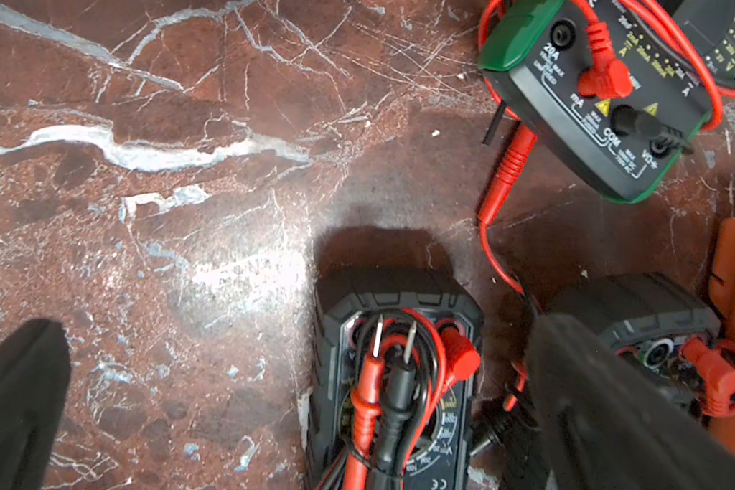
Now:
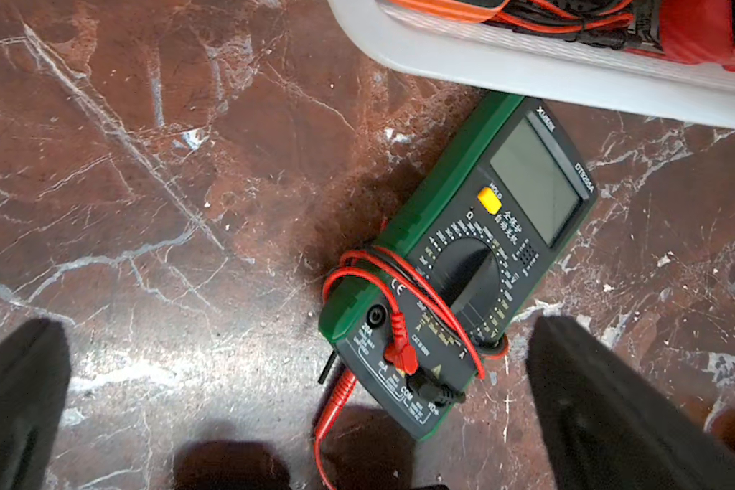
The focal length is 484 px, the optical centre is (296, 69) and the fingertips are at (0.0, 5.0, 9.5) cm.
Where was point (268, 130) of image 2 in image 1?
out of view
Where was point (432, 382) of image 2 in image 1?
[650, 118]
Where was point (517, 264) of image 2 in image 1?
out of view
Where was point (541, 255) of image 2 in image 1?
out of view
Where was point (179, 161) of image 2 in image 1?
out of view
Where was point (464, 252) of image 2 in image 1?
out of view
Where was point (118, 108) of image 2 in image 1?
out of view
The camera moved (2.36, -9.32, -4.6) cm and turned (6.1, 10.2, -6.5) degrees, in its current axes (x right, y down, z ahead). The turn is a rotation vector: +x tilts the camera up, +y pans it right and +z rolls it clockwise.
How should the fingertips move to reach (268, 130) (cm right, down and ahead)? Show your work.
Match in image 1: out of view, so can't triangulate
Depth by eye: about 25.4 cm
Right of the camera: about -1.5 cm
Down from the camera: about 3.0 cm
Offset = (right, down, depth) - fingertips = (-1.5, 3.0, 25.4) - (0.0, 5.0, 9.5) = (-1.5, -2.0, 15.9) cm
Would closing now pinch that exact spot? no
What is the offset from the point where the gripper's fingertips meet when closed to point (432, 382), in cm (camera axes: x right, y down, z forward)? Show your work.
Match in image 1: (650, 118)
Lens distortion: small, but non-square pixels can throw off triangulation
Depth by eye: about 23.2 cm
Right of the camera: about 6.5 cm
Down from the camera: about 14.1 cm
Offset = (right, down, depth) - fingertips = (6.5, 14.1, 23.2) - (0.0, 5.0, 9.5) = (6.5, 9.1, 13.7) cm
Would closing now pinch that exact spot? no
